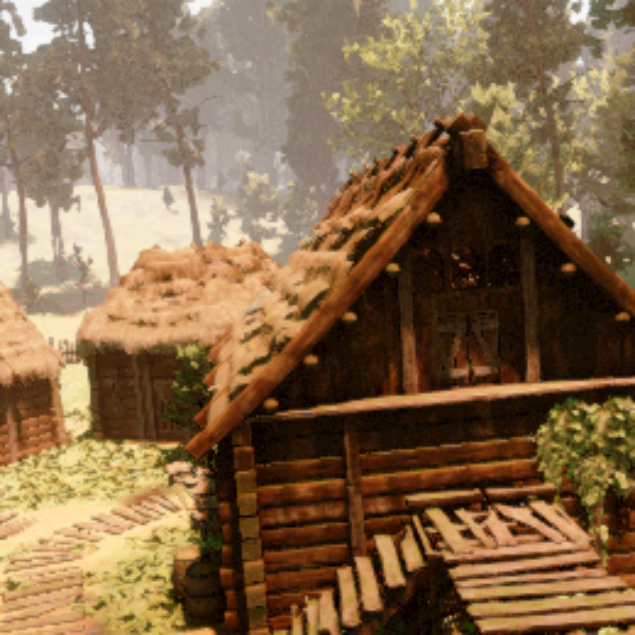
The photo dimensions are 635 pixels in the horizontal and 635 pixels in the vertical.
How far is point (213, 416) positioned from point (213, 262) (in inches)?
550

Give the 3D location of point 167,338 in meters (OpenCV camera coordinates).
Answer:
(-4.87, 0.70, 25.33)

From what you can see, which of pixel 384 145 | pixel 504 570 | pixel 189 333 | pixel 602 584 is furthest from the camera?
pixel 384 145

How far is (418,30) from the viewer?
6536 centimetres

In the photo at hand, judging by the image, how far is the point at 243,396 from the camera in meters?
12.1

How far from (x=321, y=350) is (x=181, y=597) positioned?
527cm

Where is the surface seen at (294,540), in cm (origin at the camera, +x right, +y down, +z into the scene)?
(-38, 363, 1257)

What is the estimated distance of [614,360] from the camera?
13204 mm

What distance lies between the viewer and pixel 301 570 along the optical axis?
12648mm

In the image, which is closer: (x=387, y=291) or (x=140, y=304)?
(x=387, y=291)

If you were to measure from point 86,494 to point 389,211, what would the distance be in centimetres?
1327

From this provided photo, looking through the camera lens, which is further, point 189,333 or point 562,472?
point 189,333

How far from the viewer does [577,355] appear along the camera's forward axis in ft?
43.1

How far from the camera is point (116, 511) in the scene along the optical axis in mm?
19381

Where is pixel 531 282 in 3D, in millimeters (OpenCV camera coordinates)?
(3497, -567, 12797)

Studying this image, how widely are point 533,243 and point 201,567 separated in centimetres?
790

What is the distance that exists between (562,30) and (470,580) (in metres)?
48.8

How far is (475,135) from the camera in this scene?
11.7 m

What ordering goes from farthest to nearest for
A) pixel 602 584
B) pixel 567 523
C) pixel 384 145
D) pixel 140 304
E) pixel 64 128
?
pixel 64 128, pixel 384 145, pixel 140 304, pixel 567 523, pixel 602 584

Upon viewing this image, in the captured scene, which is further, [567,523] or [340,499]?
[340,499]

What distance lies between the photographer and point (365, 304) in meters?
12.7

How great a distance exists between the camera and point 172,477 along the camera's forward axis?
21327mm

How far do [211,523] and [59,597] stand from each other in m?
3.82
